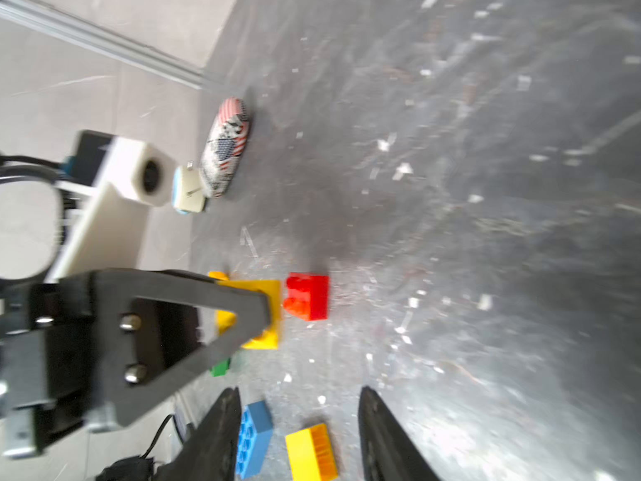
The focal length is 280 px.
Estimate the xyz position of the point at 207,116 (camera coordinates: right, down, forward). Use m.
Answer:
(-0.247, -0.249, 0.588)

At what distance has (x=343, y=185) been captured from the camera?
0.216 meters

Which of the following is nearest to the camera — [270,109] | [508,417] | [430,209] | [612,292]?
[612,292]

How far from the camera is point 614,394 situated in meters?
0.100

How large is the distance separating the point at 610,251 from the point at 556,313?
27 mm

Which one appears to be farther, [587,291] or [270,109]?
[270,109]

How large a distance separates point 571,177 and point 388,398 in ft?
0.445

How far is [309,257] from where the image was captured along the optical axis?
0.805 ft

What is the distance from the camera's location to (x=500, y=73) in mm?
134

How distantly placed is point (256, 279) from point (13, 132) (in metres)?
0.617

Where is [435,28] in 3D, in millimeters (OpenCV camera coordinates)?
(64, -112, 163)

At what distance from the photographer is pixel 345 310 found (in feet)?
0.673

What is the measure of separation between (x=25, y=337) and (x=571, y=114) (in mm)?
225

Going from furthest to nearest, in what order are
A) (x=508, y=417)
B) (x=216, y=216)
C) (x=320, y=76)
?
1. (x=216, y=216)
2. (x=320, y=76)
3. (x=508, y=417)

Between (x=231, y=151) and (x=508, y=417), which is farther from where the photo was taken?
(x=231, y=151)

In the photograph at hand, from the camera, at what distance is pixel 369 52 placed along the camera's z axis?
0.203 meters

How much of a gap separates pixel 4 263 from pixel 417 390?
749mm

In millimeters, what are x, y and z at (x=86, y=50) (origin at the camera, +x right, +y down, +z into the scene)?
(-522, -395, 585)

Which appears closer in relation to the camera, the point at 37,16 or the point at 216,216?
the point at 216,216

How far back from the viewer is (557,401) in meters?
0.111

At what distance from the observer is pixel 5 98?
50.8cm

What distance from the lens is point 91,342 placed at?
113 millimetres

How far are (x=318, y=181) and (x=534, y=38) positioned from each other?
15.4cm
